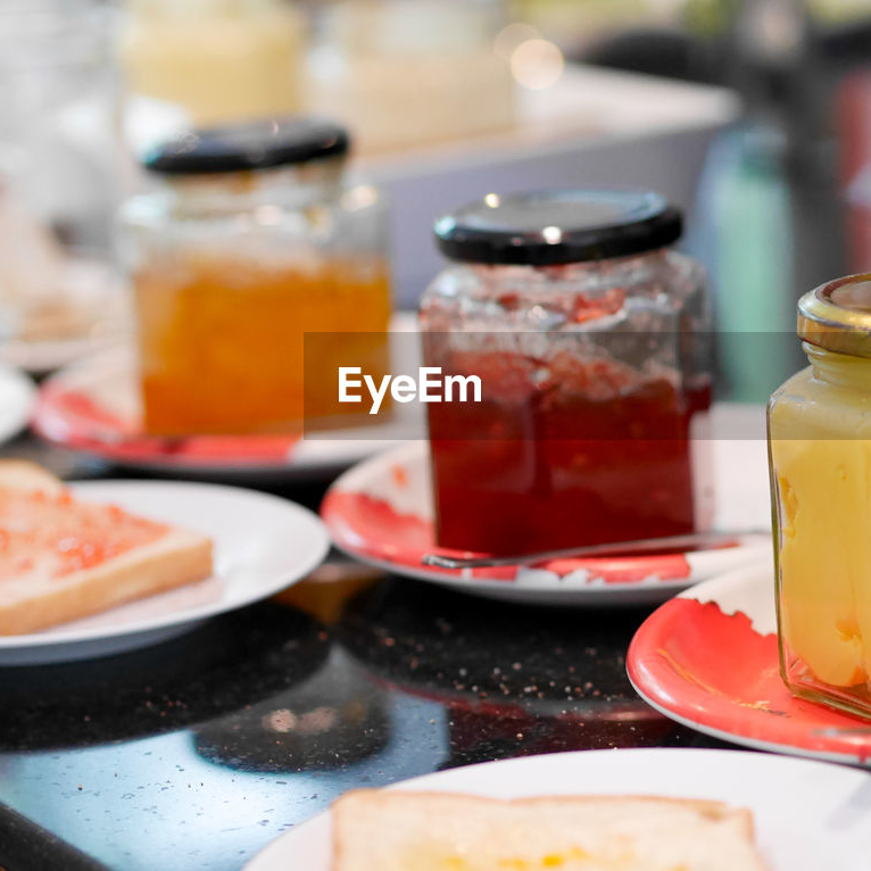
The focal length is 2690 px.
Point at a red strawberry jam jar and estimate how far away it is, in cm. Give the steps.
Location: (566, 373)
Edges: (566, 545), (569, 190)
Apparent size = sqrt((569 - 566)^2 + (545 - 190)^2) = 355 px
Actual size ≈ 9.0 cm
Distance = focal length * actual size / apparent size = 2690 * 9.0 / 355 = 68.2 cm
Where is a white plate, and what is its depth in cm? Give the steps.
Location: (552, 579)
Edges: (333, 534), (765, 522)
Apparent size = sqrt((765 - 333)^2 + (534 - 522)^2) = 432 px
Actual size ≈ 11.5 cm
Distance = focal length * actual size / apparent size = 2690 * 11.5 / 432 = 71.6 cm
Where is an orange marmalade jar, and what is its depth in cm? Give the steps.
Location: (255, 279)
Edges: (229, 430), (281, 122)
Apparent size = sqrt((281 - 229)^2 + (430 - 122)^2) = 312 px
Actual size ≈ 9.6 cm
Distance = focal length * actual size / apparent size = 2690 * 9.6 / 312 = 82.8 cm
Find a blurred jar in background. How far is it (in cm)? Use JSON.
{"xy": [18, 158], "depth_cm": 102.7}
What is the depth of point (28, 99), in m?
1.028
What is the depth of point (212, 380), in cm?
82.0
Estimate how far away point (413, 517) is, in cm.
73.4
